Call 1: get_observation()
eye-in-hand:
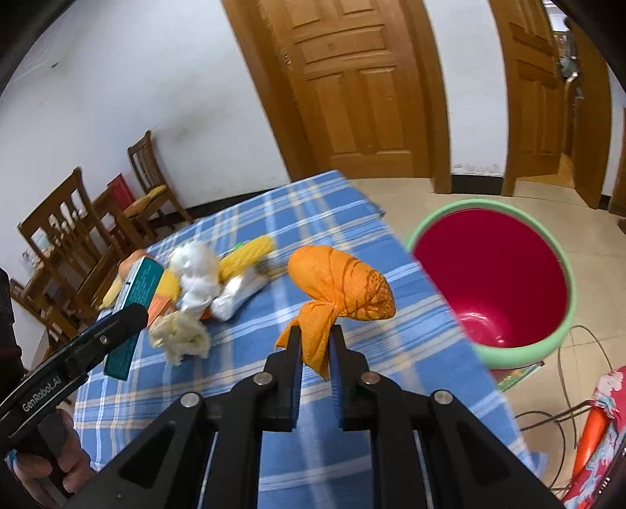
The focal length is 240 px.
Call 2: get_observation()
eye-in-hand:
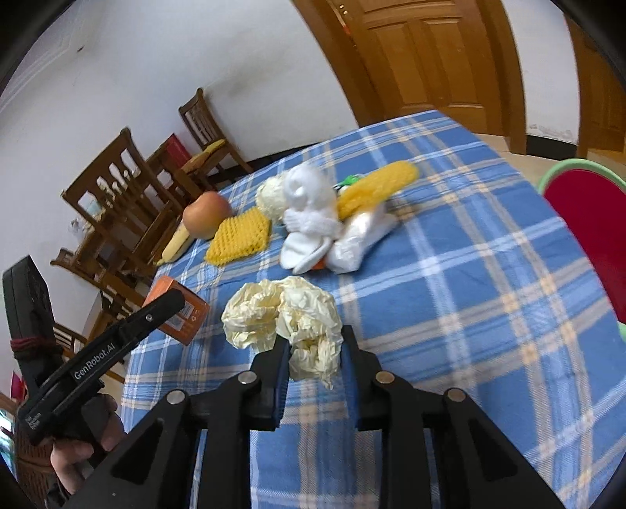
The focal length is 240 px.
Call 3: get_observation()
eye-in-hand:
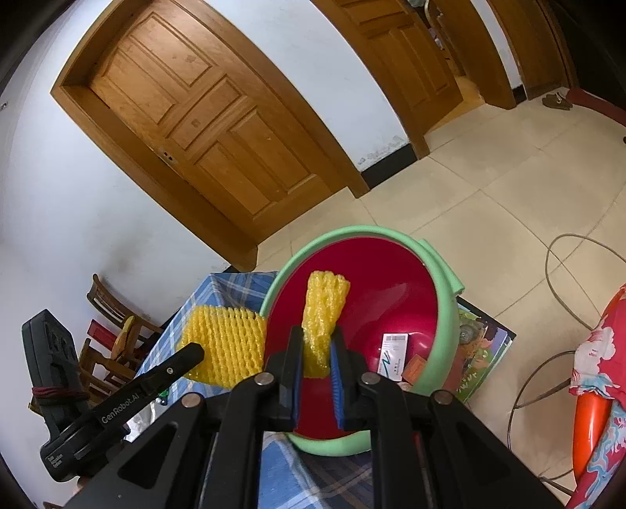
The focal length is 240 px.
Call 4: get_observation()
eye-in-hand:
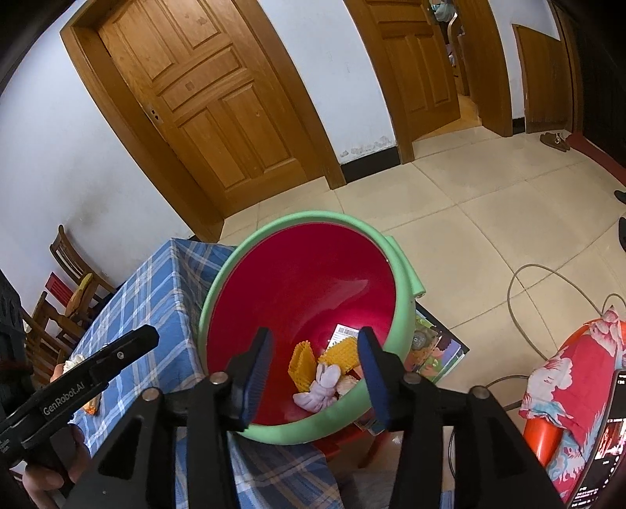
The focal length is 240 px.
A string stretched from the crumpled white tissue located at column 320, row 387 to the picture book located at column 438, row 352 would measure 0.209 m.
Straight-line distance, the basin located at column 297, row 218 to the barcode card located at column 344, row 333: 0.234 m.
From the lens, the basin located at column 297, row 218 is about 0.279 m away.
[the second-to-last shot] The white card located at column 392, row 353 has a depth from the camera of 0.393 m.
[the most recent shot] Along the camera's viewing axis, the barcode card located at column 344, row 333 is 0.420 m out.
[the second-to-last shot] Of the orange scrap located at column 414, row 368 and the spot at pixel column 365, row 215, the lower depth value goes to the orange scrap located at column 414, row 368.
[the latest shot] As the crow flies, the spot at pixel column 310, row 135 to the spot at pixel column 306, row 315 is 1.005 m.
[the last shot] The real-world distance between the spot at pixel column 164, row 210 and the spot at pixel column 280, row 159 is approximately 0.786 m.
